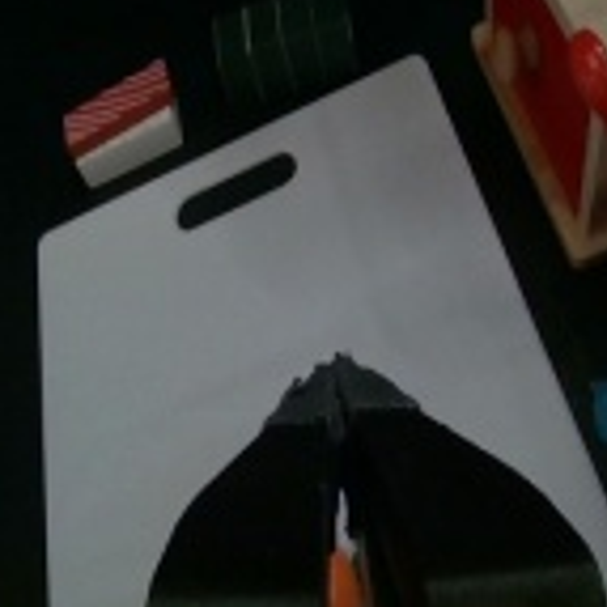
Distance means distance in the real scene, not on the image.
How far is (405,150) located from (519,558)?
35.3cm

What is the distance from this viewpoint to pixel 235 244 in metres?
0.416

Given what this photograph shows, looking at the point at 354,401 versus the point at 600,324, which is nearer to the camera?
the point at 354,401

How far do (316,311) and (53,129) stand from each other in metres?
0.256

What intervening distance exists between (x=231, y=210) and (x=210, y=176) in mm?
30

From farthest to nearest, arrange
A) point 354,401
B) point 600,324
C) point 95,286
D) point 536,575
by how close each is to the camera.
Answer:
point 95,286
point 600,324
point 354,401
point 536,575

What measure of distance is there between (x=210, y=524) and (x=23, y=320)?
1.283 feet

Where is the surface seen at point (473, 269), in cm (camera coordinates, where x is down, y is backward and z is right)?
(-1.4, -36.8, 9.3)

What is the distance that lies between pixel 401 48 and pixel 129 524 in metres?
0.285

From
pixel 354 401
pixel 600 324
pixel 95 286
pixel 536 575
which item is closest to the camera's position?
pixel 536 575

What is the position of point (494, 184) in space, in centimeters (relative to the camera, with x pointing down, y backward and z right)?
(-5.2, -38.9, 11.1)

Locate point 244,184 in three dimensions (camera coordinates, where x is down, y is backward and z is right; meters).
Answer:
(-0.058, -0.435, -0.038)

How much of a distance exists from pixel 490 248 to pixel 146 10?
1.060ft

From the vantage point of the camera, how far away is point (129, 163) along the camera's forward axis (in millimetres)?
465

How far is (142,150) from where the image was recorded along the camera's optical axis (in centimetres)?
46.2

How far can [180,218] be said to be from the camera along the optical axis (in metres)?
0.437

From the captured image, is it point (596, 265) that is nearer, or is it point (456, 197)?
point (596, 265)

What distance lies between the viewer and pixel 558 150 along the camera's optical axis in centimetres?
35.5

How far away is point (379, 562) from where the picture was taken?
112mm

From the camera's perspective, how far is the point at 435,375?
1.143 feet

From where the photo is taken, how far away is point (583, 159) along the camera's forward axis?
32.6 centimetres

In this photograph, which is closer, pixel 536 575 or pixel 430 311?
pixel 536 575

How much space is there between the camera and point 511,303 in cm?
35.4
